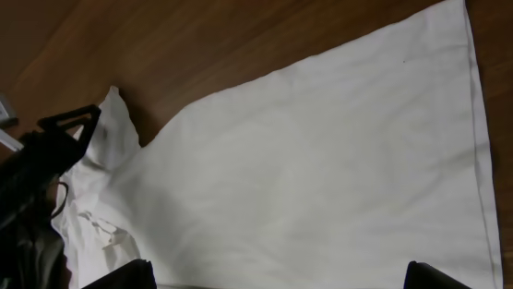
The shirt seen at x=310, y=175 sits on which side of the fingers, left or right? Right
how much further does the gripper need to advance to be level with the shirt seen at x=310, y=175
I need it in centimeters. 20.8 cm
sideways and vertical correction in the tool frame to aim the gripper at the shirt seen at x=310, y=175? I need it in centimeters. Right: 3.1 cm; down: 6.8 cm
